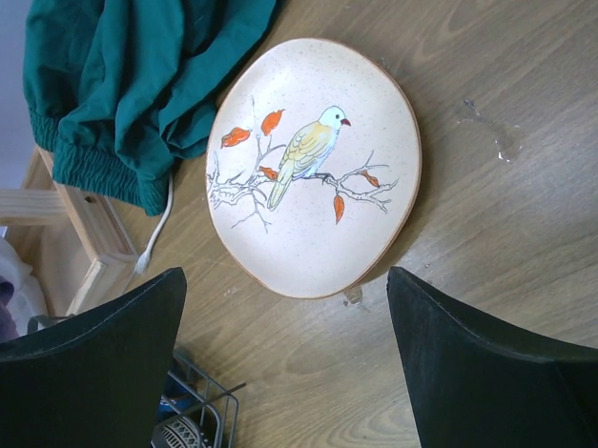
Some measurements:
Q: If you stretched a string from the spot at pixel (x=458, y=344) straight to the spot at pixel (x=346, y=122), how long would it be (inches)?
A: 8.9 in
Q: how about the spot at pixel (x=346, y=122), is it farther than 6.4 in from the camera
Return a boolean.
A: True
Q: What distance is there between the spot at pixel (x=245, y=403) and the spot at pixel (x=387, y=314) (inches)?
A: 7.4 in
